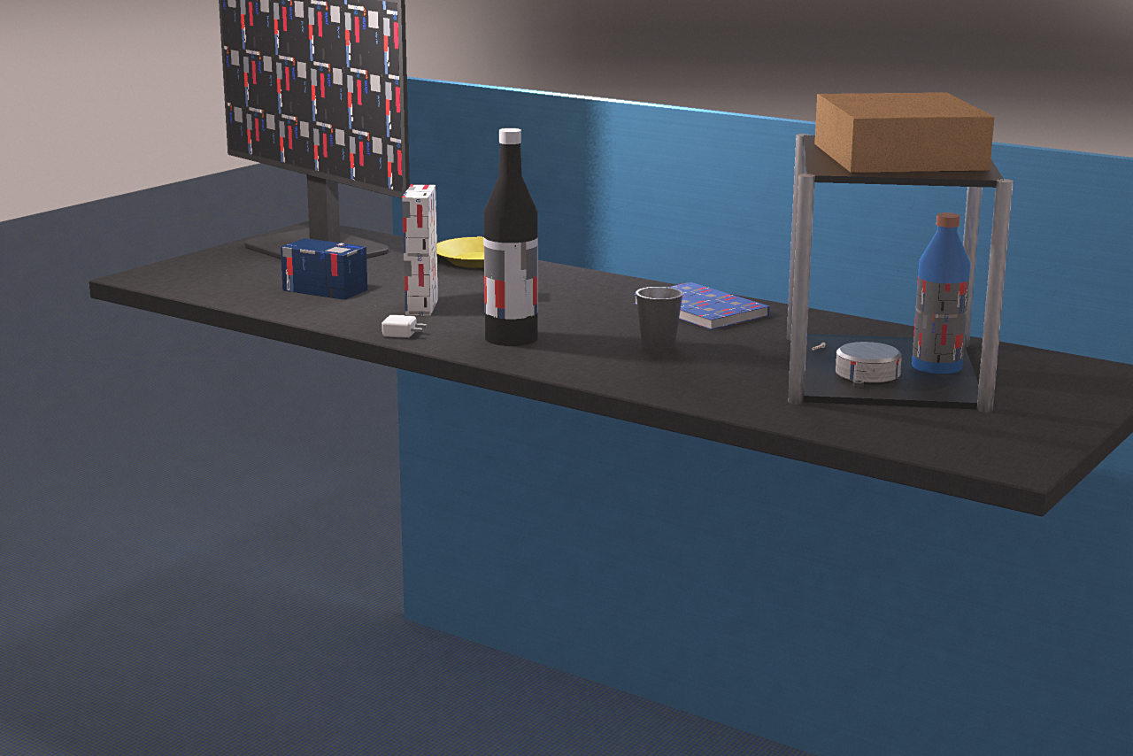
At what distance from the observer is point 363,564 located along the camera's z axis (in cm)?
390.3

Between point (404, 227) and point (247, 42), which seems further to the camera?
point (247, 42)

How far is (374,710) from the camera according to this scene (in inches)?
128.68

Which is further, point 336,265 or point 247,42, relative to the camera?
point 247,42

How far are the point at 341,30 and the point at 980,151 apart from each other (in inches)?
43.96

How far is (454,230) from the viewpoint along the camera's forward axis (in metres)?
3.28

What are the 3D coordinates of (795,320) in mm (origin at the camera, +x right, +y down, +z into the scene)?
(289, -73, 2145)

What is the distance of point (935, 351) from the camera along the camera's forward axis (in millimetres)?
2264

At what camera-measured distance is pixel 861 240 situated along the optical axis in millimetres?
2798

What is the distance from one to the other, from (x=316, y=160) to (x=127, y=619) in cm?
127.4

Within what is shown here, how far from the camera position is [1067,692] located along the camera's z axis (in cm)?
279.9

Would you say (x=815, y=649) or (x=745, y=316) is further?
(x=815, y=649)

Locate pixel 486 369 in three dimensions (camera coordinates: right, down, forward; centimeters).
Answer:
(-10.9, -1.1, 231.4)

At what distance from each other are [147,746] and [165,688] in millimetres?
221

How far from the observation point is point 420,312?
2.55 m

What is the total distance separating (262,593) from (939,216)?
2.04m

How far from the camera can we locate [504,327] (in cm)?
240.3
